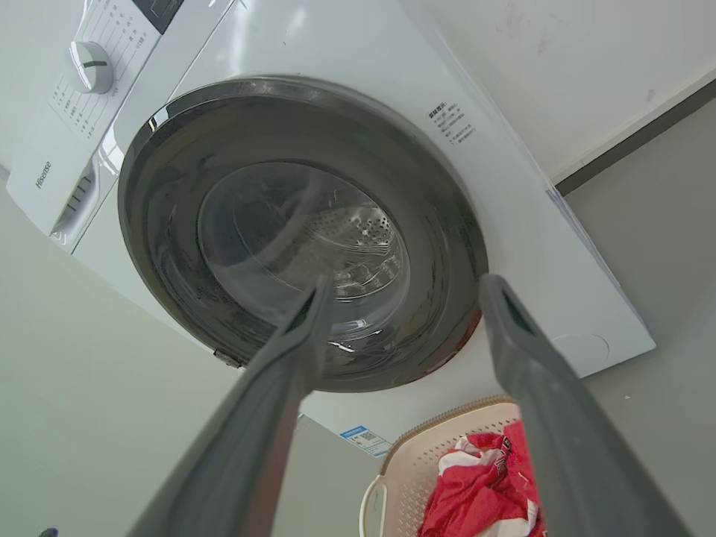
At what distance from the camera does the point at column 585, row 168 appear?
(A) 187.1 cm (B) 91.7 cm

B

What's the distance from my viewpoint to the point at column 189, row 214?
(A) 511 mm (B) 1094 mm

A

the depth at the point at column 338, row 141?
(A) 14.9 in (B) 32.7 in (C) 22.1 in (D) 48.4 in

A

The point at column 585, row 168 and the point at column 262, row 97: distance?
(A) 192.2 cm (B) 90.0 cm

B

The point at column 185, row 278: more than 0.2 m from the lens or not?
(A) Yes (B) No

A

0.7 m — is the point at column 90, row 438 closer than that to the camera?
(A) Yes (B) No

B

